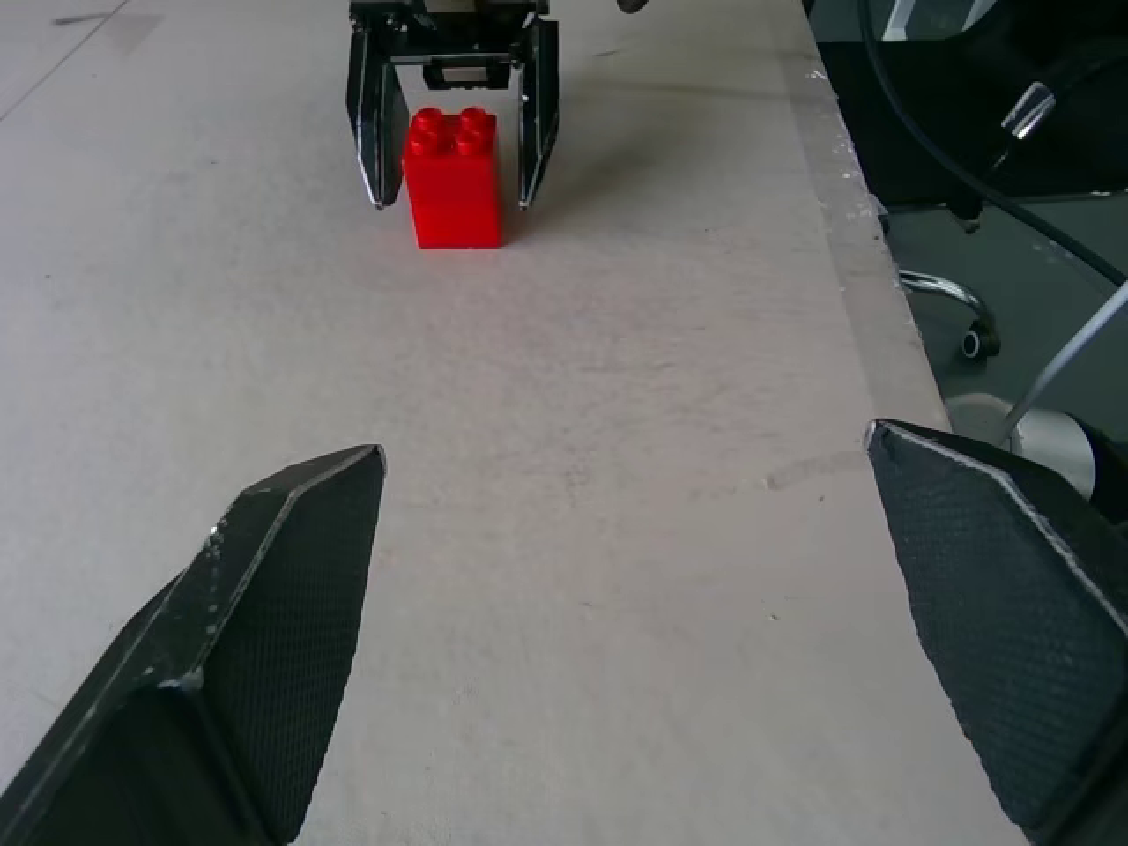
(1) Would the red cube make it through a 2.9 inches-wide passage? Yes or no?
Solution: Yes.
